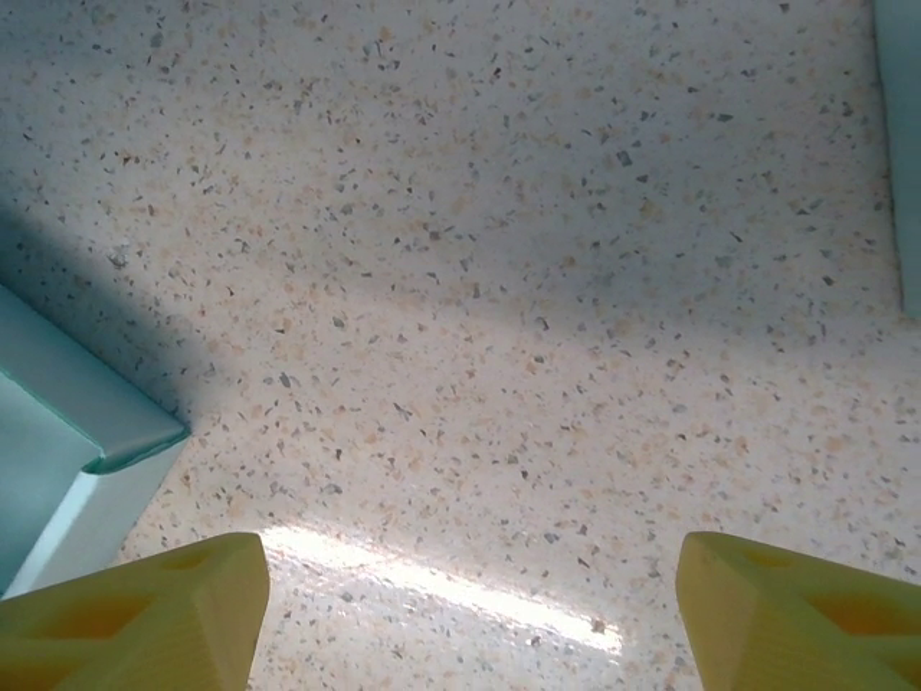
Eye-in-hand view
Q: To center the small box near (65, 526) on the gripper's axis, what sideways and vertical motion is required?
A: Aligning the claw with the small box near (65, 526) in the gripper frame takes 111 mm to the left and 38 mm down.
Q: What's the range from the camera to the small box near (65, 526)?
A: The small box near (65, 526) lies at roughly 153 mm from the camera.
